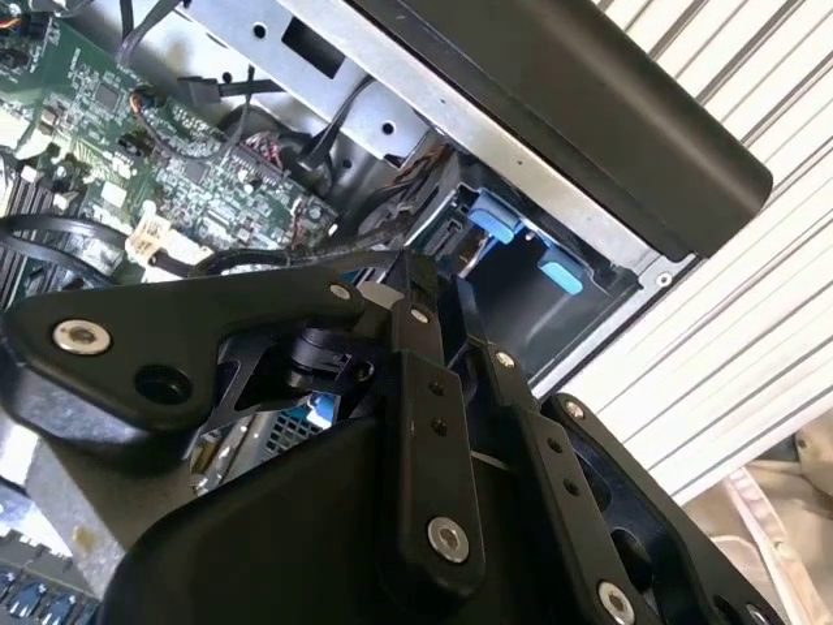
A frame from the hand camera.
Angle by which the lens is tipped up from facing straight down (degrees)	30 deg
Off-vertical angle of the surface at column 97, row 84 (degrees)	87 deg
